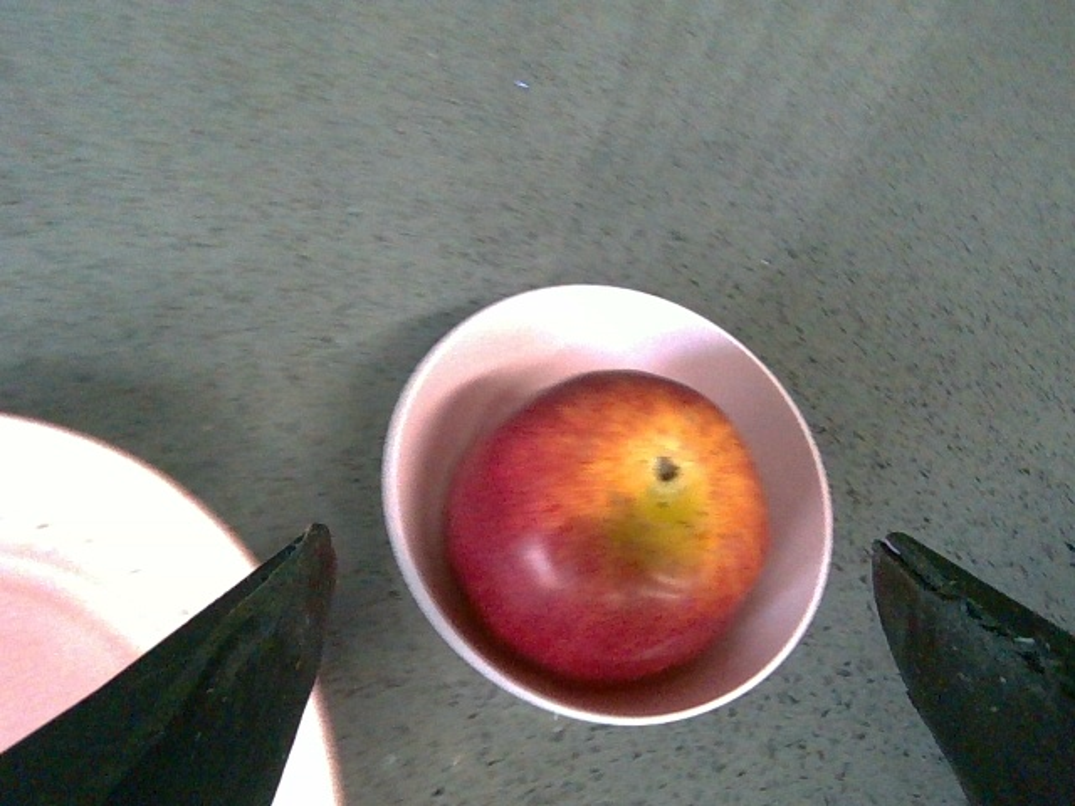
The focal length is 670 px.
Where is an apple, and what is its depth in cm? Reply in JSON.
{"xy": [605, 523], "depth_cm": 13.9}
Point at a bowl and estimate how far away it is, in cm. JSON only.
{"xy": [462, 395], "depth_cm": 18.7}
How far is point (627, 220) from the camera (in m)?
0.274
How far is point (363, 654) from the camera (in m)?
0.183
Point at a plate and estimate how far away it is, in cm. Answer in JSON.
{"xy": [51, 544], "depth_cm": 17.2}
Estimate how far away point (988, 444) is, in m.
0.255
